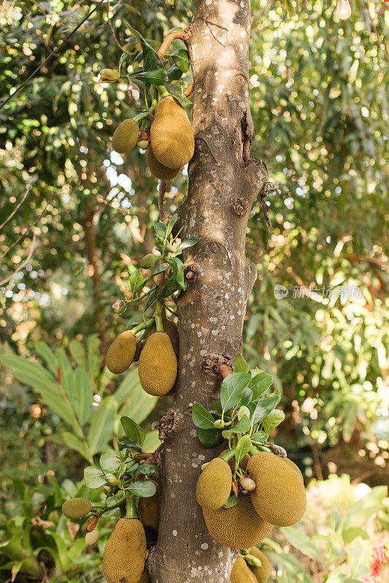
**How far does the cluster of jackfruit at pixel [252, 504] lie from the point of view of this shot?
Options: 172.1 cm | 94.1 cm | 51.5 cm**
172.1 cm

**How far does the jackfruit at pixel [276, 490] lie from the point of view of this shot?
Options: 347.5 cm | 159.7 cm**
159.7 cm

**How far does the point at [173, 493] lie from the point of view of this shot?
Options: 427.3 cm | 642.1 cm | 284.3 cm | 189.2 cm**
189.2 cm

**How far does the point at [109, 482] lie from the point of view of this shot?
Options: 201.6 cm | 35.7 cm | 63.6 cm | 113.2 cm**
201.6 cm

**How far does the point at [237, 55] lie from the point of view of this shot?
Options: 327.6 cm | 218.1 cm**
218.1 cm

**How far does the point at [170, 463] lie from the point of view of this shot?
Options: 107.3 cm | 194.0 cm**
194.0 cm

